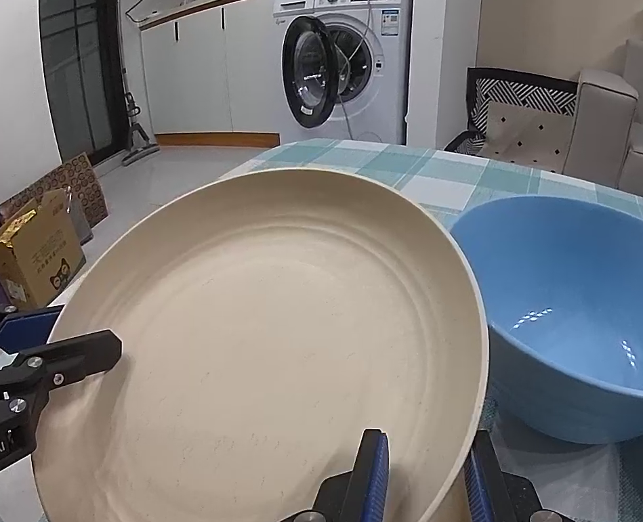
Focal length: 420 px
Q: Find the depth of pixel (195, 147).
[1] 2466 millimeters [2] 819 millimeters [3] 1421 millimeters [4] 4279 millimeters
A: 1
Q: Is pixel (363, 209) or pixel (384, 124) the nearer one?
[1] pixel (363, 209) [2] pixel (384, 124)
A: 1
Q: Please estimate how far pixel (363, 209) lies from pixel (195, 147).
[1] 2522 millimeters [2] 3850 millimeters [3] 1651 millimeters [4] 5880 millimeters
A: 1
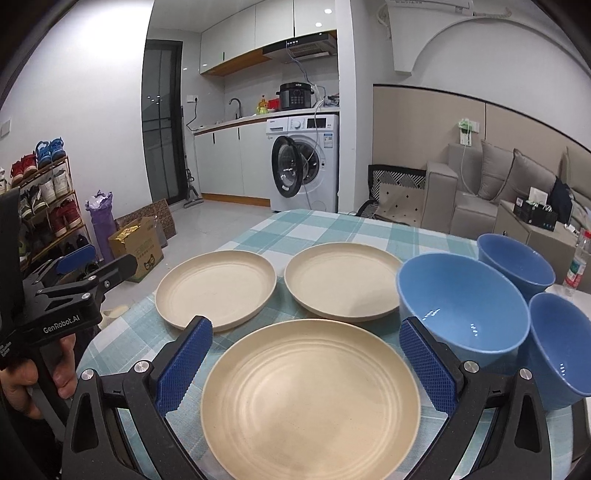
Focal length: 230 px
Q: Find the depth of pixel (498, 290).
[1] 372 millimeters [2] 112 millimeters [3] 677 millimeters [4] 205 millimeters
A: 4
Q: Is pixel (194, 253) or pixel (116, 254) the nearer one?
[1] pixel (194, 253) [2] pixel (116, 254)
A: 2
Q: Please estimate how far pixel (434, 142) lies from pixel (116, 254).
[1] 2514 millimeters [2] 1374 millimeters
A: 1
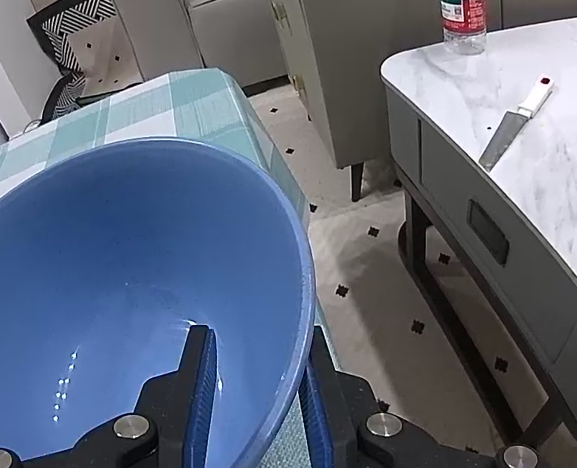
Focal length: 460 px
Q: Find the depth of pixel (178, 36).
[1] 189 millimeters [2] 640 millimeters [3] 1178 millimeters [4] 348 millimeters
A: 3
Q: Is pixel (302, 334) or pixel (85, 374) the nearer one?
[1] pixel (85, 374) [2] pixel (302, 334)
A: 2
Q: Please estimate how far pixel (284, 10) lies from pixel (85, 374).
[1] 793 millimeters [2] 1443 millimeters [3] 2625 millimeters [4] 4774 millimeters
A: 1
